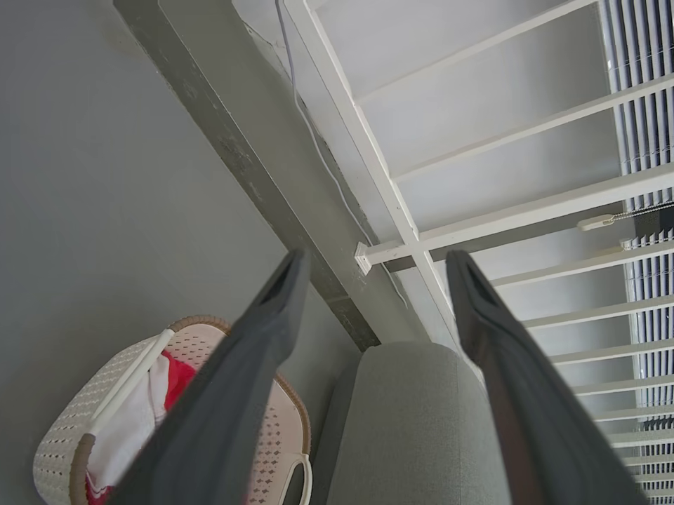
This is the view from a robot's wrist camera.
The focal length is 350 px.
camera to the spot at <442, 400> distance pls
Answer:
Looks like 61.6 cm.
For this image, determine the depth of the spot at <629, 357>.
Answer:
Roughly 102.2 cm from the viewpoint.
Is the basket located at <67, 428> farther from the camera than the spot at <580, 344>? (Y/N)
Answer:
N
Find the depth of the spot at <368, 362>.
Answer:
Roughly 75.4 cm.
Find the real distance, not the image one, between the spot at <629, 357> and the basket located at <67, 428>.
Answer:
Around 138.8 cm, point to point.
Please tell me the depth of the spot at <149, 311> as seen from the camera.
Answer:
51.5 cm, roughly.
